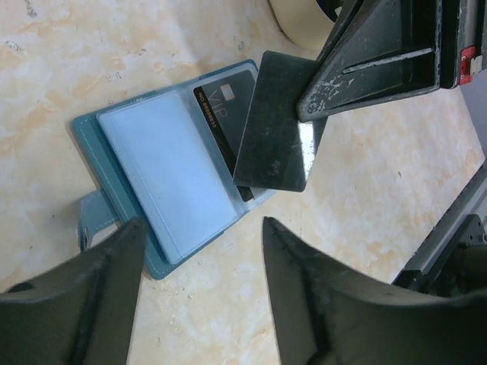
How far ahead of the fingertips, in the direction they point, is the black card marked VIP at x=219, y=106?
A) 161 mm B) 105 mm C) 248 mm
B
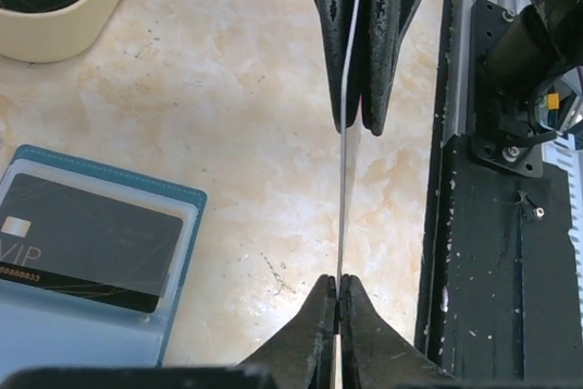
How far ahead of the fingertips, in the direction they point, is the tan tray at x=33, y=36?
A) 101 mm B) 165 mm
B
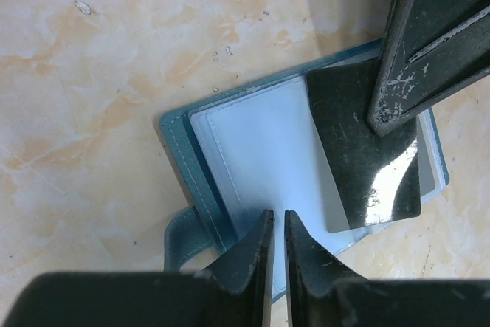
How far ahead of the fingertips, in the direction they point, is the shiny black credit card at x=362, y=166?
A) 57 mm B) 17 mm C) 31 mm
C
